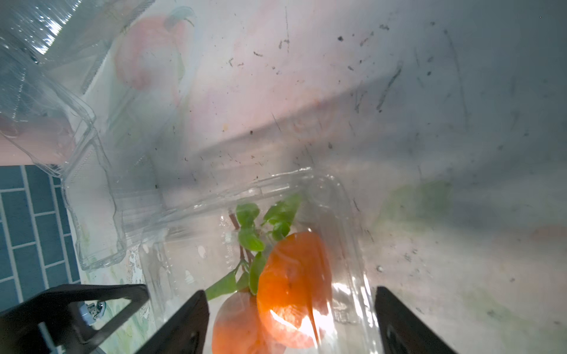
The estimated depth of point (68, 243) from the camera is 529 millimeters.
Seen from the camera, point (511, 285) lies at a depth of 108 millimeters.
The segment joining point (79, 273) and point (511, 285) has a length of 823 millimeters.
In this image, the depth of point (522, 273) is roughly 106 millimeters.
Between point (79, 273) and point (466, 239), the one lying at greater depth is point (79, 273).
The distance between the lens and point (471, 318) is 119 millimeters.
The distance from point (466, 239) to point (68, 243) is 808 millimeters.
